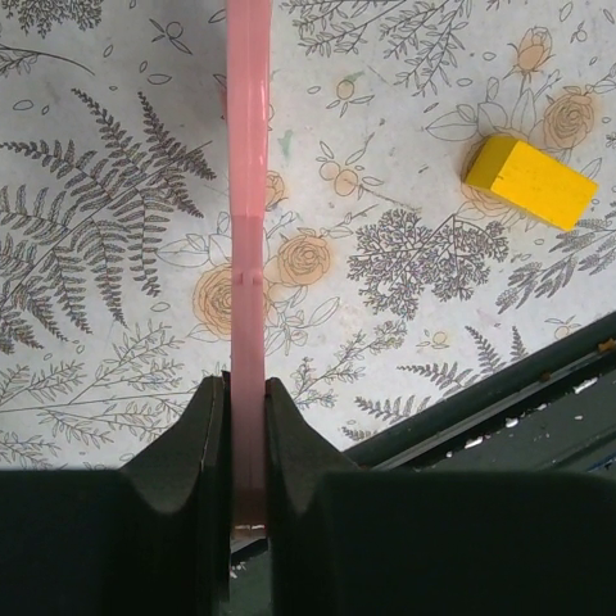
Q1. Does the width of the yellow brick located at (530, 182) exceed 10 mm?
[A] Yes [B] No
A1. [A] Yes

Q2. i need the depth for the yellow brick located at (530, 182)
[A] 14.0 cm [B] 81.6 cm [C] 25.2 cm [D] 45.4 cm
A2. [C] 25.2 cm

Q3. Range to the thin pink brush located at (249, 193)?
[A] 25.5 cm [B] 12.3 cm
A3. [B] 12.3 cm

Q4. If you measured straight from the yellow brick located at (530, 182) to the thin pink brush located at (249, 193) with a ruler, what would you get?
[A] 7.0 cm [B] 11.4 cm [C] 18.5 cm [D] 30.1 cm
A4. [C] 18.5 cm

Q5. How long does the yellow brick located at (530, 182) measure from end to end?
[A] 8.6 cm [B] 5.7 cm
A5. [B] 5.7 cm

